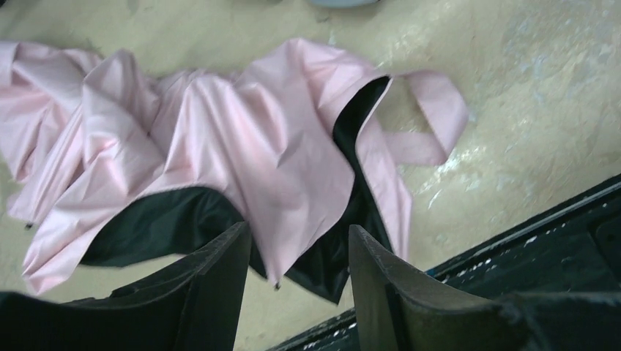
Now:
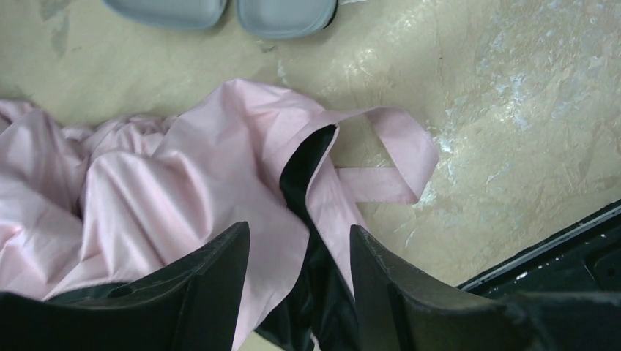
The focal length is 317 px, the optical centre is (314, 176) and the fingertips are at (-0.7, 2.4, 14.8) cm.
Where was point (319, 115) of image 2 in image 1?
[371, 72]
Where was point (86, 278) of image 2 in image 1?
[171, 185]
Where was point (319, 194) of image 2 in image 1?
[367, 139]
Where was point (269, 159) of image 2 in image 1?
[326, 107]
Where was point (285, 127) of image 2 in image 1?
[341, 80]
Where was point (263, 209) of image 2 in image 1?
[322, 143]
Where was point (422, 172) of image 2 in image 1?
[454, 131]
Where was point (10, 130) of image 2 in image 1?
[105, 62]
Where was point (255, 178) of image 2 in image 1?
[317, 118]
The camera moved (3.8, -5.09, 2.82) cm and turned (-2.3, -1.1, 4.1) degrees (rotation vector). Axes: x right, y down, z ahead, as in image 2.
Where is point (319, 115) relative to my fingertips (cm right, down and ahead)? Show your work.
Match in image 1: (371, 72)
Lens distortion: small
With the camera's turn undone = (371, 72) rotated by (2.3, 1.1, -4.1) degrees = (370, 53)
Disparity in y = 53 - 115 = -62 px
Pixels from centre = 53 - 176 = -123 px
Depth = (focal length * move down - pixels from centre * move ahead) / disparity = (317 * (-5.09) - (-123) * 2.82) / (-62) = (-1613.53 - (-346.86)) / (-62) = -1266.67 / (-62) = 20.4 cm
Right of the camera = (x - centre x) * depth / focal length = (319 - 314) * 20.4 / 317 = 0.3 cm
Down from the camera = (y - centre y) * depth / focal length = (115 - 176) * 20.4 / 317 = -3.9 cm
Offset = (right, down, depth) - fingertips = (0.3, -3.9, 20.4) - (-0.7, 2.4, 14.8) = (1.0, -6.3, 5.6) cm
Would the fingertips close on that exact spot? no
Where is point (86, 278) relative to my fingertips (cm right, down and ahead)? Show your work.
Match in image 1: (171, 185)
Lens distortion: small
With the camera's turn undone = (171, 185) rotated by (2.3, 1.1, -4.1) degrees = (179, 182)
Disparity in y = 182 - 278 = -96 px
Pixels from centre = 182 - 176 = 6 px
Depth = (focal length * move down - pixels from centre * move ahead) / disparity = (317 * (-5.09) - 6 * 2.82) / (-96) = (-1613.53 - 16.92) / (-96) = -1630.45 / (-96) = 17.0 cm
Right of the camera ~ -12.4 cm
Down from the camera ~ 5.6 cm
Offset = (right, down, depth) - fingertips = (-12.4, 5.6, 17.0) - (-0.7, 2.4, 14.8) = (-11.7, 3.2, 2.2) cm
Would the fingertips close on that exact spot? no
